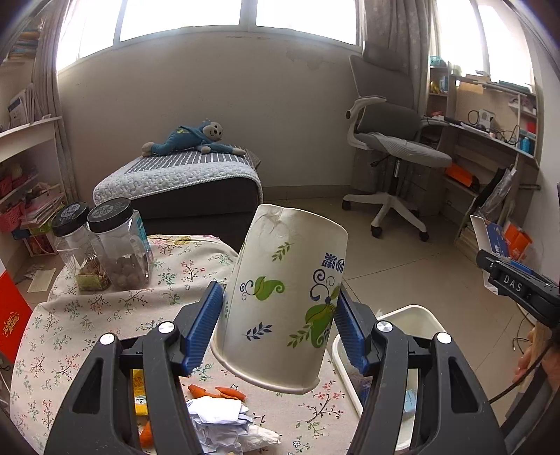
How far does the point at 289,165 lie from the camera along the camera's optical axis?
1.28 meters

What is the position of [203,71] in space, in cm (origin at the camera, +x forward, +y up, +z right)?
(86.3, 84.3, -37.9)

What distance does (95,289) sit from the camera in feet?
1.02

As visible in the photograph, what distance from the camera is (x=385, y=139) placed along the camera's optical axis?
846 millimetres

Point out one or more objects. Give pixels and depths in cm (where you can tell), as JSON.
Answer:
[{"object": "paper cup", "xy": [284, 301], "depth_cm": 8.3}, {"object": "yellow wrapper", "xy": [140, 392], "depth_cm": 17.3}, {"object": "crumpled white paper wad", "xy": [221, 420]}, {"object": "floral tablecloth", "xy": [105, 315], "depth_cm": 27.8}]

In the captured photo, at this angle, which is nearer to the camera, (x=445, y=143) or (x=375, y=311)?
(x=375, y=311)

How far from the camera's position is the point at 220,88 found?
37.00 inches

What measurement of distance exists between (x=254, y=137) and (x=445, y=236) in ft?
4.38

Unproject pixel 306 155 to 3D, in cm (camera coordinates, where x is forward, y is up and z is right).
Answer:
(126.9, 47.0, 18.9)

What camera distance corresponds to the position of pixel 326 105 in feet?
3.68

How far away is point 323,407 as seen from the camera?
19.7 cm

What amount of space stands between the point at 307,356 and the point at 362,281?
771 mm

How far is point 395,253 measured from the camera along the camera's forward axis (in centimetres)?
91.8

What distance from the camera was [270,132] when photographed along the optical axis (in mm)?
1143

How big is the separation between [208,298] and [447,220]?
1.81 meters

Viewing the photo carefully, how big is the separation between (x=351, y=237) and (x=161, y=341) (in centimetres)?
105.3

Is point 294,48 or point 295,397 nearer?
point 295,397

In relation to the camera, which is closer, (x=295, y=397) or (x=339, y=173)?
(x=295, y=397)
